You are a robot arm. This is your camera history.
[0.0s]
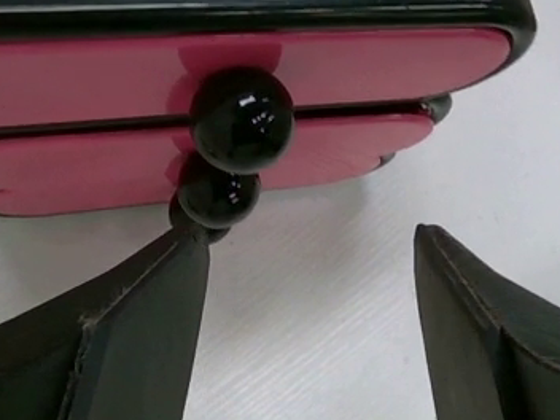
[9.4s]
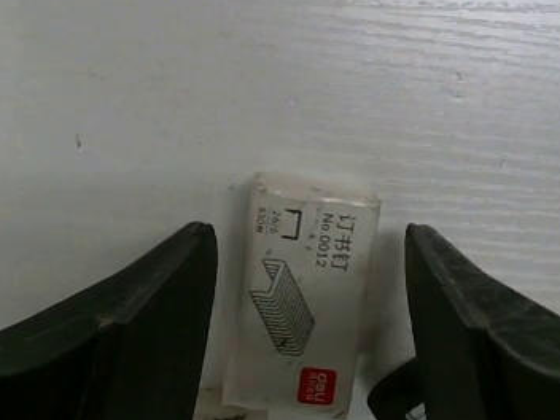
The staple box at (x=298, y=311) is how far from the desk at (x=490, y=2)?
0.090 m
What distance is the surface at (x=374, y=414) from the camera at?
0.157 m
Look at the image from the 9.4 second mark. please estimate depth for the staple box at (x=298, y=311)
0.145 m
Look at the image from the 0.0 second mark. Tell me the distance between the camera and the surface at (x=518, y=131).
0.376 m
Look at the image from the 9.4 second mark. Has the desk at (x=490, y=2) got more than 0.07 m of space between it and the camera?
Yes
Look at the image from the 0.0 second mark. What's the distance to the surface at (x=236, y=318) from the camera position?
0.314 m
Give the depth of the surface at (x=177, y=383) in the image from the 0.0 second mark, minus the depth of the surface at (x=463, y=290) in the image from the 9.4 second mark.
0.030 m
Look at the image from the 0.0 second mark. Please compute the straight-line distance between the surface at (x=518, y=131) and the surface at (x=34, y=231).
0.280 m
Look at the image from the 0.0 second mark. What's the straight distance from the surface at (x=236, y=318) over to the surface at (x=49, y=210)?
0.101 m
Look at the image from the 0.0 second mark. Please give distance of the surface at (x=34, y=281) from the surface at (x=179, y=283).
0.197 m
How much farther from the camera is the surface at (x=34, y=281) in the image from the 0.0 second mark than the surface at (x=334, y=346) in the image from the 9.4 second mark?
0.152 m
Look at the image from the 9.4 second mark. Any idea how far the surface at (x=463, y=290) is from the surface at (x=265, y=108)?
0.076 m
